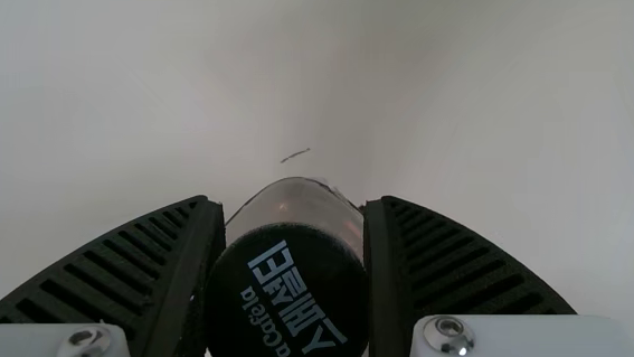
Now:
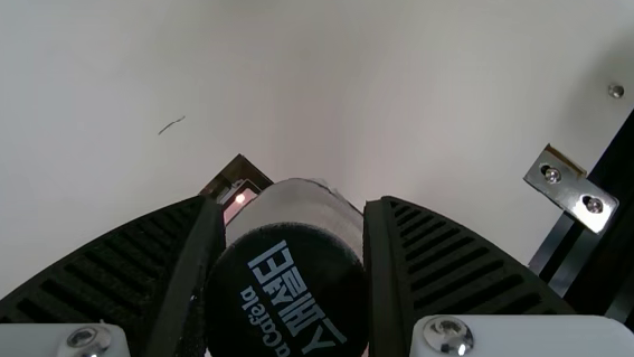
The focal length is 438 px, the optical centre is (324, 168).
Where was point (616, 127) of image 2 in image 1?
out of view
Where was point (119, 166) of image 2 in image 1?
[230, 188]
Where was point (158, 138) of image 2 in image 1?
[277, 167]
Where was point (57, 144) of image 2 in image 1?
[171, 150]
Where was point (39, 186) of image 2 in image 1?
[145, 191]
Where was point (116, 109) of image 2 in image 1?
[239, 125]
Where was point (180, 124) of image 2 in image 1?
[303, 158]
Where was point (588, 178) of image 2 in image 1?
out of view
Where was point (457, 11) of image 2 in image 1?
[633, 97]
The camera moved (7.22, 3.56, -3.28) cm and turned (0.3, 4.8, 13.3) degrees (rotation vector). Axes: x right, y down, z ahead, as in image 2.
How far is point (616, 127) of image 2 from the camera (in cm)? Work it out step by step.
Same point in image 1: out of view, so can't triangulate
Depth by eye ≈ 35.7 cm
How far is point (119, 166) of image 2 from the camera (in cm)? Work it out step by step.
Same point in image 1: (230, 188)
Lens distortion: small
Without the rotation = (230, 188) rotated by (-0.3, -4.8, -13.3) degrees = (199, 217)
Shift in x = 199 − 119 = 80 px
Pixels from centre = 199 − 324 = -125 px
Depth = (focal length × move right − pixels from centre × move ahead) / shift = (438 × 7.22 − (-125) × (-3.28)) / 80 = (3162.36 − 410) / 80 = 2752.36 / 80 = 34.4 cm
